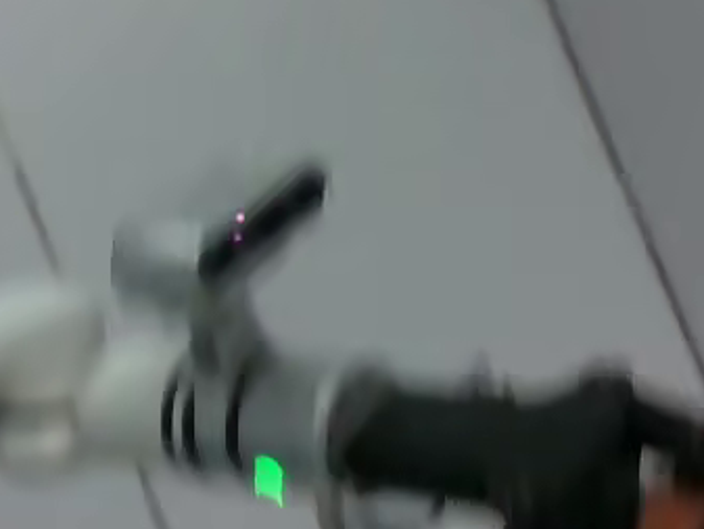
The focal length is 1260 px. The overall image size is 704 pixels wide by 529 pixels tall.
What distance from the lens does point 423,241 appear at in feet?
2.961

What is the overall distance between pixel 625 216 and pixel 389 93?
0.196 meters

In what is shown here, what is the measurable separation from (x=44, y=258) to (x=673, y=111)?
42.8 cm

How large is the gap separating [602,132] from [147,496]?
1.357 ft

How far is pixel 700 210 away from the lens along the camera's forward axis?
86.5cm

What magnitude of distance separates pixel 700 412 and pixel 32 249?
1.621 ft

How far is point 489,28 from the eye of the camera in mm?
914

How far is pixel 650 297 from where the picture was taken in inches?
37.08

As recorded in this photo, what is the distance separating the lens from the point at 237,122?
87.0 centimetres

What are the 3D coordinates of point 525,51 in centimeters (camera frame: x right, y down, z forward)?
(12.5, -15.5, 92.0)

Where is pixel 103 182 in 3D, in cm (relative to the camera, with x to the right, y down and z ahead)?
(-16.9, -5.5, 84.9)

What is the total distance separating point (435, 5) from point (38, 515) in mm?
446

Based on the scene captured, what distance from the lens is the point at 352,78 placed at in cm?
89.0

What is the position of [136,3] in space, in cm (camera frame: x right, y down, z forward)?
(-14.8, -18.0, 85.4)

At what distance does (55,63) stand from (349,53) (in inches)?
8.12

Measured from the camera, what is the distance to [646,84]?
86.7 centimetres

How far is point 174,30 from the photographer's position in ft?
2.821

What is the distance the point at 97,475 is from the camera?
84.5cm
